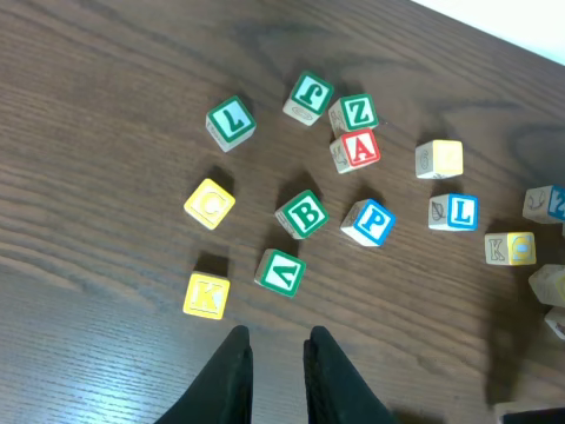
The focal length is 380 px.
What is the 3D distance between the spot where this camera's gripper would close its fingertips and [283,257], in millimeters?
210

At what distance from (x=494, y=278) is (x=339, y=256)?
0.165 meters

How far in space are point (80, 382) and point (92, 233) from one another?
0.379ft

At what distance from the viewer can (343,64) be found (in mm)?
365

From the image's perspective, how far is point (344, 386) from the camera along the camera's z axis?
6.4 cm

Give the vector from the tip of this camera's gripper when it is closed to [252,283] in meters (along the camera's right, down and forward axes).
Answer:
(-0.023, 0.027, 0.233)

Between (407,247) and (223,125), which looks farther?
(407,247)

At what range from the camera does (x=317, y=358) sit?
76 millimetres

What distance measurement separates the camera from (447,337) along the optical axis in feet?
1.196

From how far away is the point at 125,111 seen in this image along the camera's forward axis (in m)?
0.317

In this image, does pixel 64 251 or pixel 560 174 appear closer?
pixel 64 251

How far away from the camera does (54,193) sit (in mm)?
299

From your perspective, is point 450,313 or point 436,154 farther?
point 450,313

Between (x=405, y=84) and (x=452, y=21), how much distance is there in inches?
3.65

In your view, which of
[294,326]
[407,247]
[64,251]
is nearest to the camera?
[64,251]

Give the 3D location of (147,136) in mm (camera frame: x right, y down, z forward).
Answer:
(-114, -64, 319)

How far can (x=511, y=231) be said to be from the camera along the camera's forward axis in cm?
39.0

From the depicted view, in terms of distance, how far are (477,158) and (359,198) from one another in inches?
5.37

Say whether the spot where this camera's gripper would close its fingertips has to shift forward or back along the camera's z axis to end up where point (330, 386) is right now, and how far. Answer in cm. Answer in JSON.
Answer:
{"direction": "back", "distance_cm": 3.1}

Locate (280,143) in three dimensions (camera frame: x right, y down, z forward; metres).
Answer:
(-0.002, -0.062, 0.344)

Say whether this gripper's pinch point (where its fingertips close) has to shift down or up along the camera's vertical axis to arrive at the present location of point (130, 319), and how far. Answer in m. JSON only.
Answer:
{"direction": "down", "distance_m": 0.053}

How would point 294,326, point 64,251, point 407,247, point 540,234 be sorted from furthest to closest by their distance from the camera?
1. point 540,234
2. point 407,247
3. point 294,326
4. point 64,251

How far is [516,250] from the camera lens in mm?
354

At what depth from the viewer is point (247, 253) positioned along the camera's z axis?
32.9 cm

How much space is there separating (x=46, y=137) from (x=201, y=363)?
0.222m

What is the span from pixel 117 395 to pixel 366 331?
0.708 ft

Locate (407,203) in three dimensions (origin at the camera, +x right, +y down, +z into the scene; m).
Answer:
(0.119, -0.008, 0.367)
